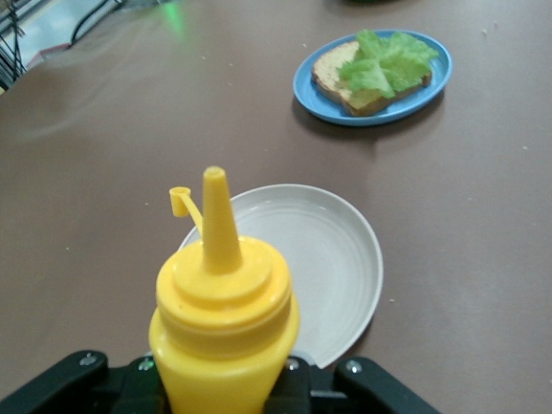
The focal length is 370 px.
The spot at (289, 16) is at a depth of 697mm.
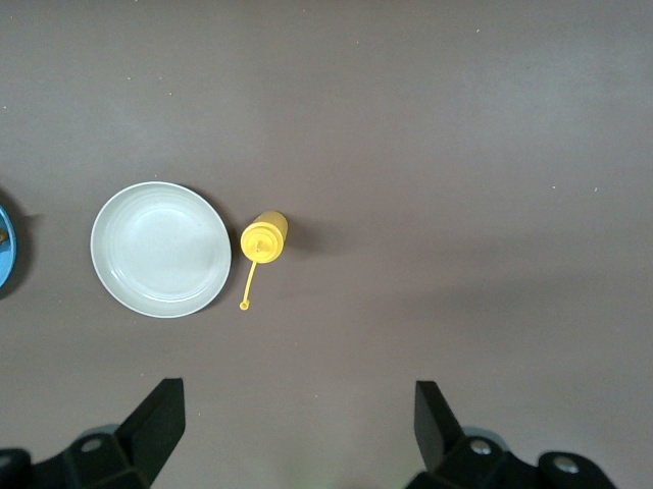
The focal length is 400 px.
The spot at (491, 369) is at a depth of 637mm.
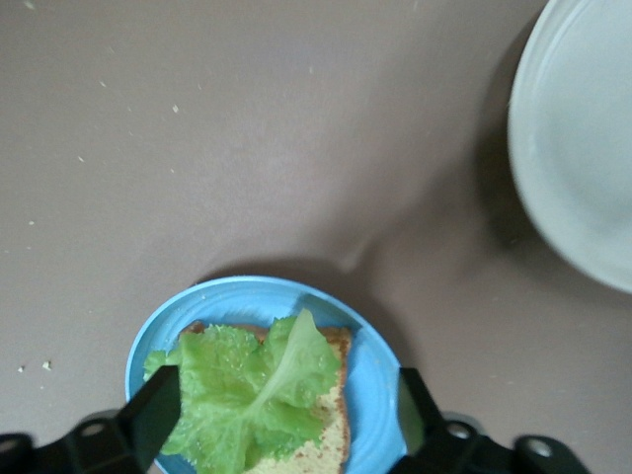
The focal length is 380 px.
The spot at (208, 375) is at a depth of 237mm.
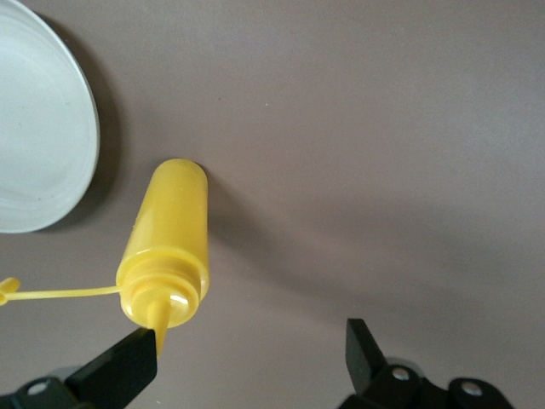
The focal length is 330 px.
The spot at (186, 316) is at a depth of 160mm.
